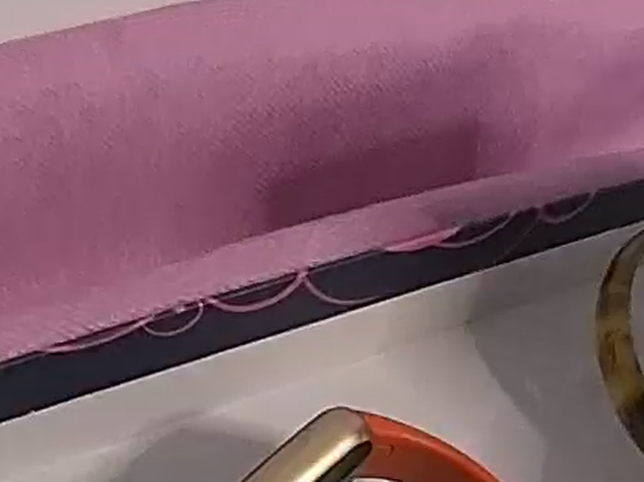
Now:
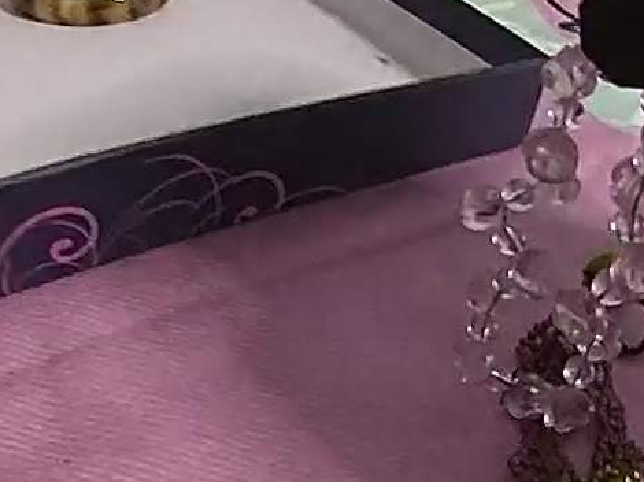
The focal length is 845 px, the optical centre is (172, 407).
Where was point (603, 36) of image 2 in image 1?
moved
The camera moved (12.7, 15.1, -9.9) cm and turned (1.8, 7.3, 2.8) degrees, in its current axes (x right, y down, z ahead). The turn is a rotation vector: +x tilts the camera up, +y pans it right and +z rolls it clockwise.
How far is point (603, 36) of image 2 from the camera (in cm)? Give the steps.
Match in image 1: it moved, so can't triangulate
Depth by eye ≈ 10.6 cm
